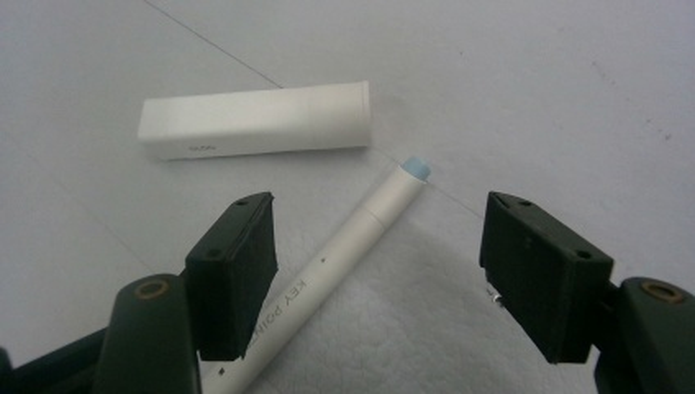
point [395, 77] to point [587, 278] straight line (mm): 116
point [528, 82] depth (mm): 151
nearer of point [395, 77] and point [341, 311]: point [341, 311]
